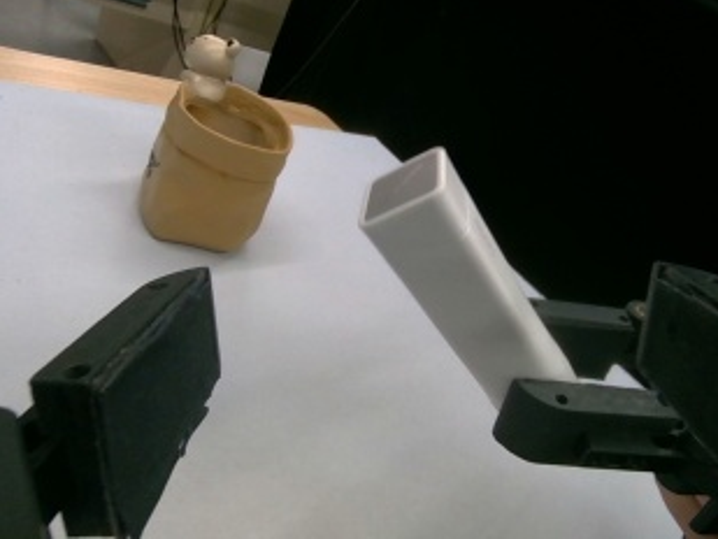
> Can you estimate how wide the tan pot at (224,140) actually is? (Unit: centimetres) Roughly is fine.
6cm
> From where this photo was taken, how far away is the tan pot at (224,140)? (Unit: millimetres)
246mm
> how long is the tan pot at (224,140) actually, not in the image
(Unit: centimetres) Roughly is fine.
10cm
